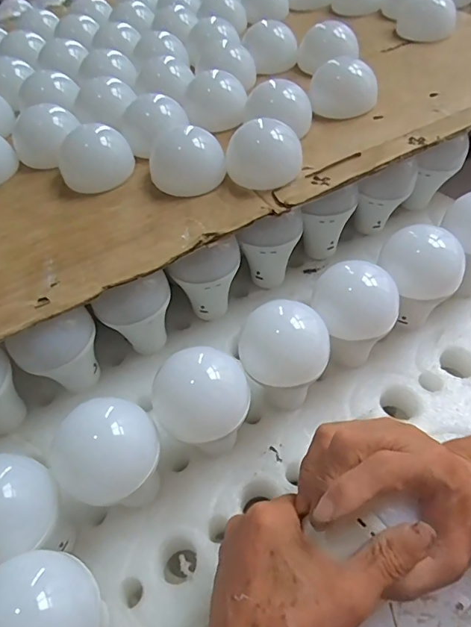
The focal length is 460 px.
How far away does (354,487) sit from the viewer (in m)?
0.234

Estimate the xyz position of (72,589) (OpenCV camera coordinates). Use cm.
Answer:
(-8.7, 14.6, 24.4)

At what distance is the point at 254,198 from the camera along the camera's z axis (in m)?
0.399

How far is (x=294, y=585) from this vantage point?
0.229m

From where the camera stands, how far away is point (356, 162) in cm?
41.3

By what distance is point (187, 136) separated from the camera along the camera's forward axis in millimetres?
399

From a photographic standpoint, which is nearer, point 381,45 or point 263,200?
point 263,200

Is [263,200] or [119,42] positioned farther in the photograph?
[119,42]

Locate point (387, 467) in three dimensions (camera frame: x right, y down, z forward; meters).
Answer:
(0.078, 0.079, 0.237)

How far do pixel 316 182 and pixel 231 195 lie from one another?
7.4 centimetres

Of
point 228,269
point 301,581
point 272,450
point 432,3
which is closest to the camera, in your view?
point 301,581

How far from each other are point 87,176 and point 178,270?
11.7 centimetres

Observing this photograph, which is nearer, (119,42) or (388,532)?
(388,532)

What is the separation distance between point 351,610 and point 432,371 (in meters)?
0.233

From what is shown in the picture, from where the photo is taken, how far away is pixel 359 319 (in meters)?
0.350

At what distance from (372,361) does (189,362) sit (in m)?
0.180

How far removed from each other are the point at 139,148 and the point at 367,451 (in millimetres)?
329

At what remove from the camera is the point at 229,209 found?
38.9cm

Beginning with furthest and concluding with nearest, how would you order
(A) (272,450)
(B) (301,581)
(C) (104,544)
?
(A) (272,450)
(C) (104,544)
(B) (301,581)

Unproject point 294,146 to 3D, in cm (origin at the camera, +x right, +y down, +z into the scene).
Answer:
(5.1, -14.4, 40.3)

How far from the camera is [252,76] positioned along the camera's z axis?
0.516 metres

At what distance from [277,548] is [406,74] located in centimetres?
48.9

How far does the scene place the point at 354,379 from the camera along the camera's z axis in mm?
401
